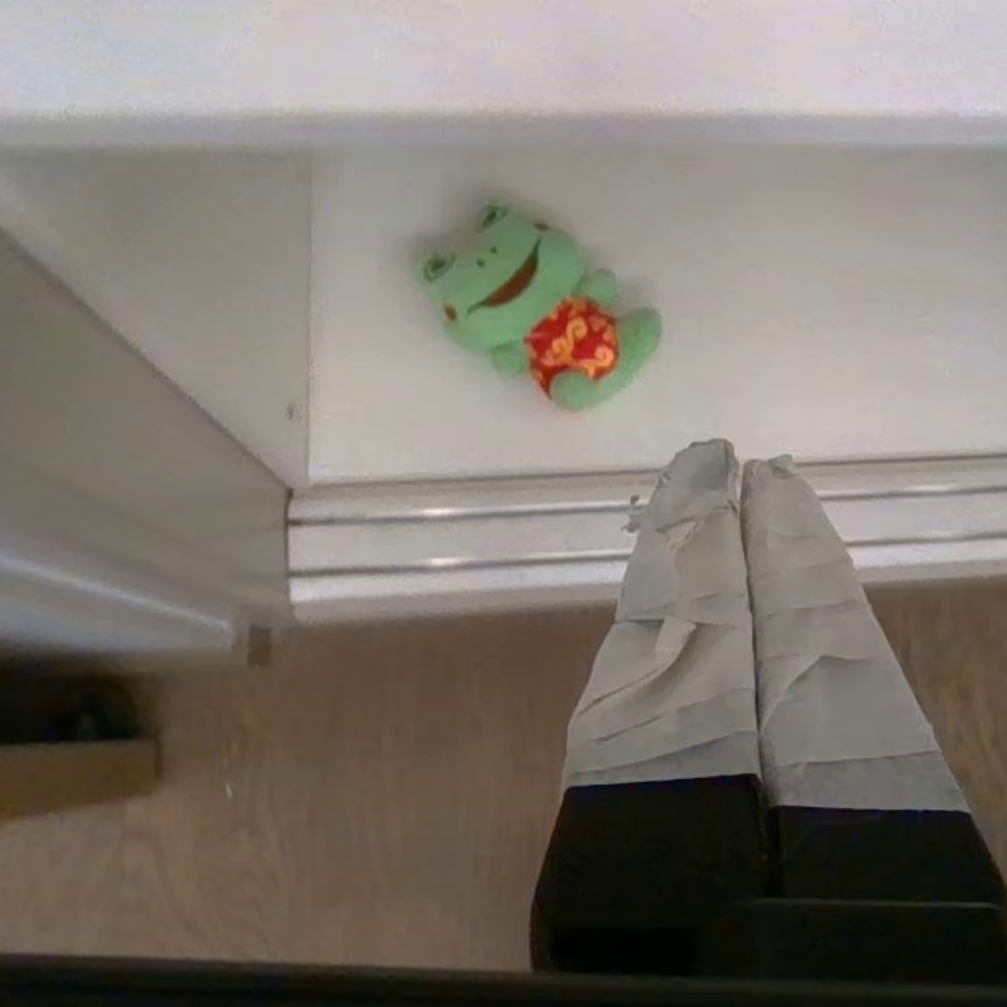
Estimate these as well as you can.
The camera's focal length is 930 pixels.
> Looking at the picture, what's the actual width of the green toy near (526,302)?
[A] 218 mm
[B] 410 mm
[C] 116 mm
[C]
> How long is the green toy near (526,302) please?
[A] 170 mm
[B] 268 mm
[A]
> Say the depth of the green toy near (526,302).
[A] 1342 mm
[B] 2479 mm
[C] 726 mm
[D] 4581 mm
[C]
